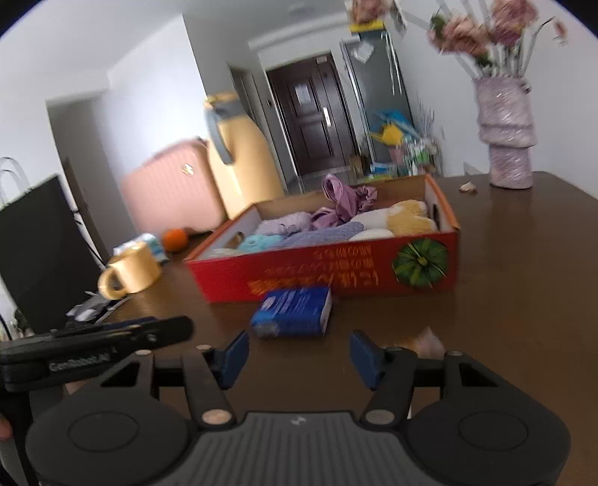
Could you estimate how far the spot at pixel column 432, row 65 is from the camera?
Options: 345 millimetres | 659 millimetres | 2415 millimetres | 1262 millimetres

1262 millimetres

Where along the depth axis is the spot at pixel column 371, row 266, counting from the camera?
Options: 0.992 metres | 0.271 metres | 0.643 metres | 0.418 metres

0.271 metres

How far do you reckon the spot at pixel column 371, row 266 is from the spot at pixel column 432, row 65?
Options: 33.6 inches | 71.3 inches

71.3 inches

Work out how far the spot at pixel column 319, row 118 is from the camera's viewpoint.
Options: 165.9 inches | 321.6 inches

165.9 inches

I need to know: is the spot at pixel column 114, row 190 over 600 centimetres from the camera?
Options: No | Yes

No

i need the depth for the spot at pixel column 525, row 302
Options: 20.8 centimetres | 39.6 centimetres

20.8 centimetres

